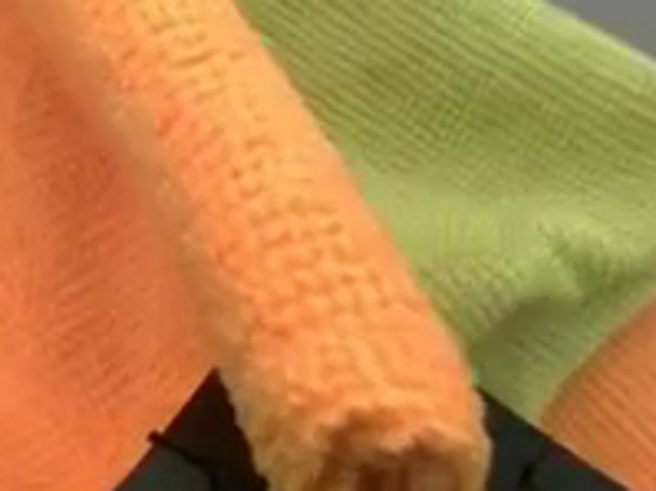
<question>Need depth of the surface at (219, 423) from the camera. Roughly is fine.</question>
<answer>8 centimetres</answer>
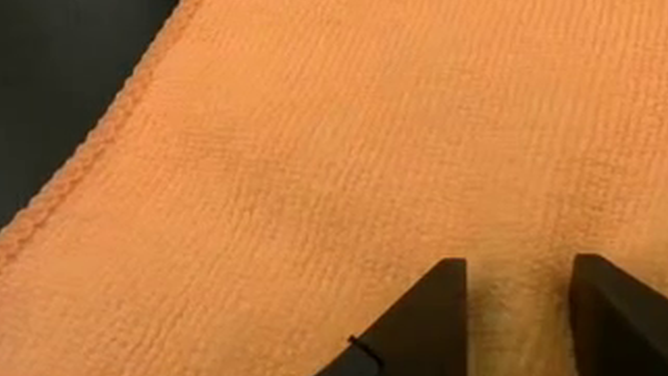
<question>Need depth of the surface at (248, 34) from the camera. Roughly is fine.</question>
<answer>14 centimetres</answer>
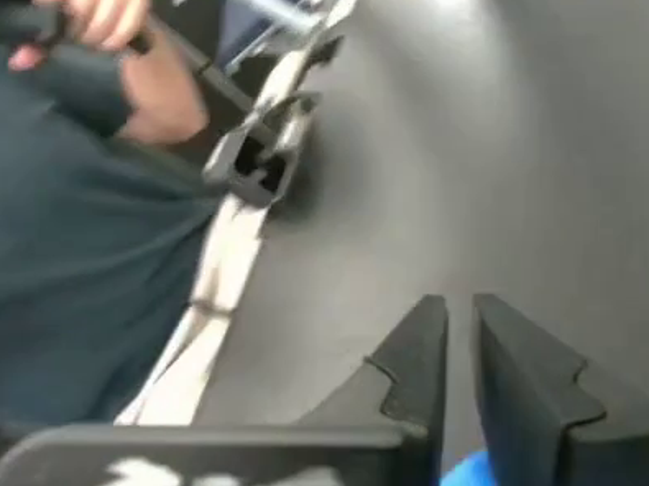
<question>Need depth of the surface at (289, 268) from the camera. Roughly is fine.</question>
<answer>34 centimetres</answer>
